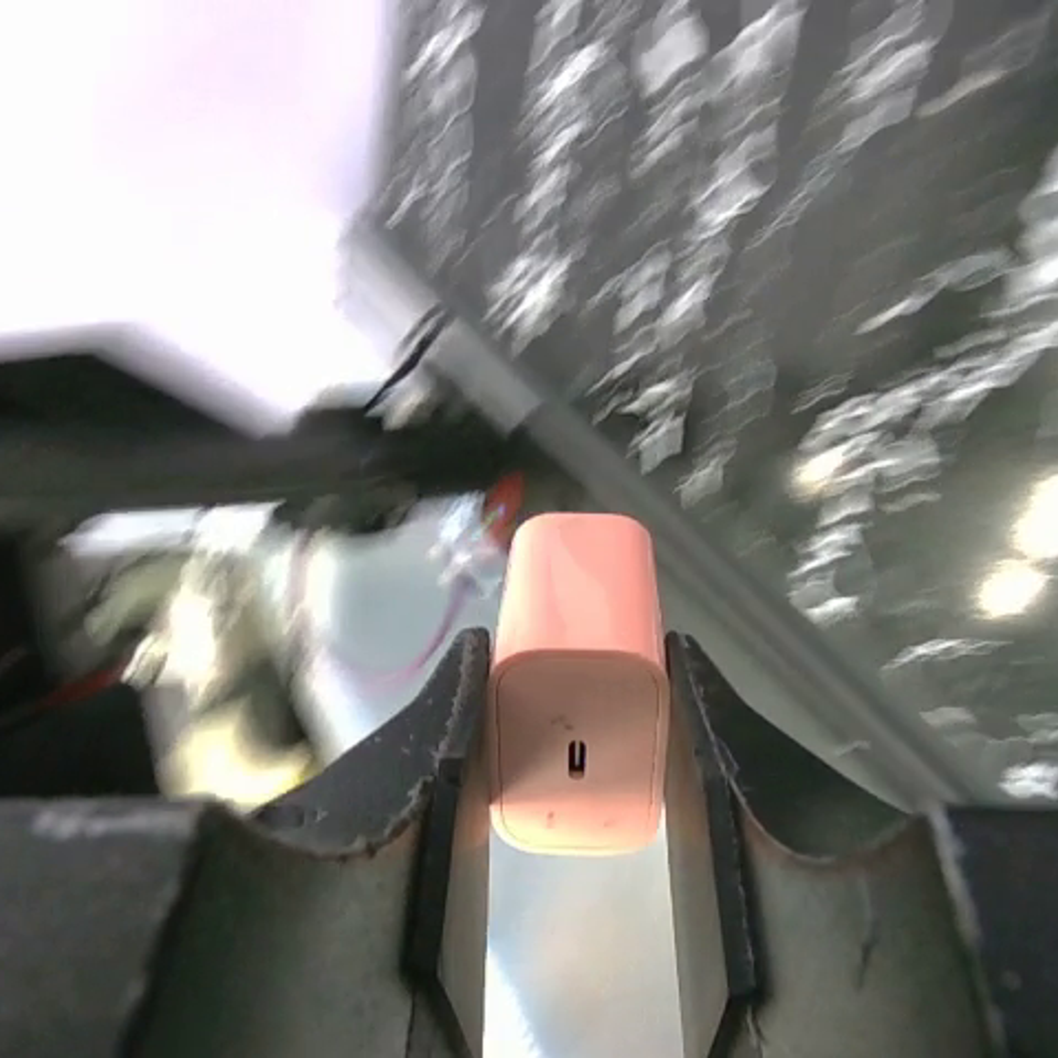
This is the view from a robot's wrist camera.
Query: How big is the plug along its longest side, in m? Tell me briefly.
Result: It comes to about 0.058 metres.
Query: Give your best guess for how wide the plug is. Measure in m. Tell me briefly.
Result: 0.024 metres
Query: How far does the plug lie from the point of view of this shot, in m? Tell me briefly.
Result: Roughly 0.121 metres from the viewpoint.
